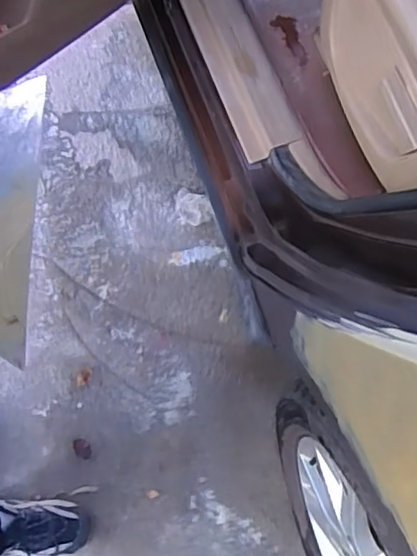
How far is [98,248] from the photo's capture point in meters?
1.38

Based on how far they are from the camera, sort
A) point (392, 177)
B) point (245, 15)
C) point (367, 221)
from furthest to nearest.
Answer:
point (245, 15) → point (392, 177) → point (367, 221)

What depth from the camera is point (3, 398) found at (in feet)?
4.17

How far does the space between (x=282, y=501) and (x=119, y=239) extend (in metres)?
0.68

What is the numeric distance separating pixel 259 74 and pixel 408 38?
316 millimetres

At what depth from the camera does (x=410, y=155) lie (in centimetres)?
80.5

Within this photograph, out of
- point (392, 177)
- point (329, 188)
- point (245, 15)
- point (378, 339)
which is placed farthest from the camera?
point (245, 15)

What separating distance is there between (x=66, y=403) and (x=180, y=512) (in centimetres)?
33.0

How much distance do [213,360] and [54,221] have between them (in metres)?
0.52

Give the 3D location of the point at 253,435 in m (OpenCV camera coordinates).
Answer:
(0.093, 0.332, 1.261)

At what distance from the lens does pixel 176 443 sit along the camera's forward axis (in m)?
1.28

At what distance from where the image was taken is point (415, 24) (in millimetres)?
805

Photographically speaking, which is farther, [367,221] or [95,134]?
[95,134]

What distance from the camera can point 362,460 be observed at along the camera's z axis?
622mm

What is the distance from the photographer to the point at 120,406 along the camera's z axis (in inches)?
50.68

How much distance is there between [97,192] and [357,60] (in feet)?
2.50

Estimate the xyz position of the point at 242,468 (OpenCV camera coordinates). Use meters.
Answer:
(0.069, 0.396, 1.251)

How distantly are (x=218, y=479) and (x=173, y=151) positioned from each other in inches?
30.97

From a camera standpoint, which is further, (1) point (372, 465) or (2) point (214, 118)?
(2) point (214, 118)

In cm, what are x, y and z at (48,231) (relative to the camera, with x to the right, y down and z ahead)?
(-39.4, -11.6, 138.0)

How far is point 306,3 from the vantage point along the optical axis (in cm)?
115.0

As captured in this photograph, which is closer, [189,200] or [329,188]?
[329,188]

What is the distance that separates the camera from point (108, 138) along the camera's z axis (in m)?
1.48
